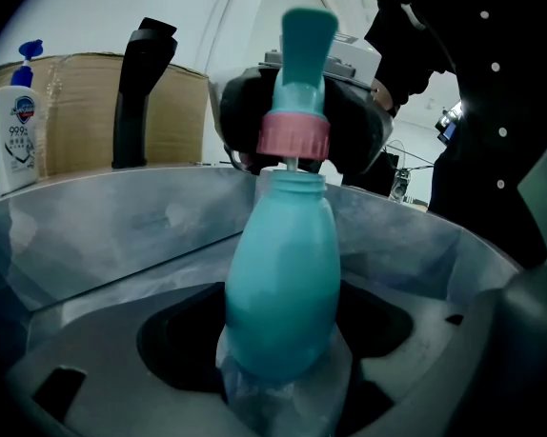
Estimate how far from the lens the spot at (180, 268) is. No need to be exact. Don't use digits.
eighteen centimetres
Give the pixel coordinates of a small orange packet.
small orange packet not visible
